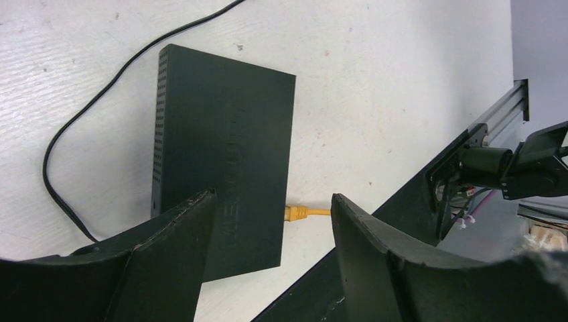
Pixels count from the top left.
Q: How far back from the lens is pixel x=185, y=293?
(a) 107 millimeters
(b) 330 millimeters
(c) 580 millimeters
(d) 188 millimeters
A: (a)
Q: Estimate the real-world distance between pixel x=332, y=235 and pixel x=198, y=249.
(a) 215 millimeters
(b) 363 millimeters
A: (a)
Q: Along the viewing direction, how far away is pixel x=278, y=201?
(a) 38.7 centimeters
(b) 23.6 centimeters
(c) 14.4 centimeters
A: (b)
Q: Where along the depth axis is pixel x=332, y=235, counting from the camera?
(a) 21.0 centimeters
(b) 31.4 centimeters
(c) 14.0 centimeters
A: (b)
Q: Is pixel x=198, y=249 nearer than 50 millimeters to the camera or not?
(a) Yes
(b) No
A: (b)
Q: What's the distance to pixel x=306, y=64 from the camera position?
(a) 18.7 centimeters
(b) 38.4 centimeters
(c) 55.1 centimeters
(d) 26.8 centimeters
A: (d)
